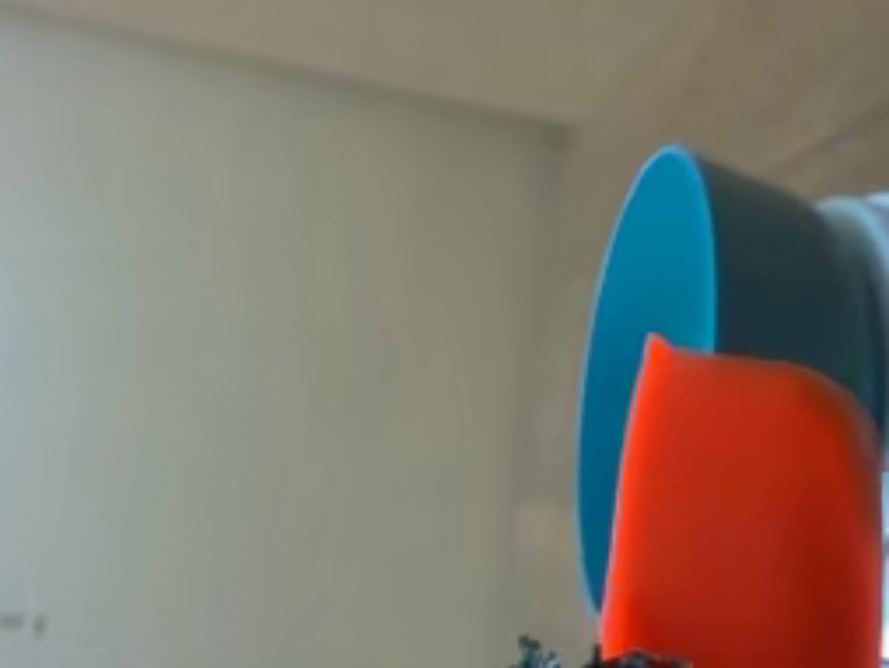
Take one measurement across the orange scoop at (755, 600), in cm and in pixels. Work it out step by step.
True span ≈ 3.0 cm
Opposite edges: (607, 595), (880, 606)
Span in the image = √((880 - 607)² + (606 - 595)²) = 273 px
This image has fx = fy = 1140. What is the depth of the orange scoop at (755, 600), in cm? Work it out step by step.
Distance = focal length · true span / span in the image = 1140 · 3.0 / 273 = 12.5 cm
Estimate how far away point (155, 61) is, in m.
1.079
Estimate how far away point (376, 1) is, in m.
0.880
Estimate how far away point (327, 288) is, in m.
1.123
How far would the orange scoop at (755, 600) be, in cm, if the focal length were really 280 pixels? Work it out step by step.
Distance = focal length · true span / span in the image = 280 · 3.0 / 273 = 3.1 cm
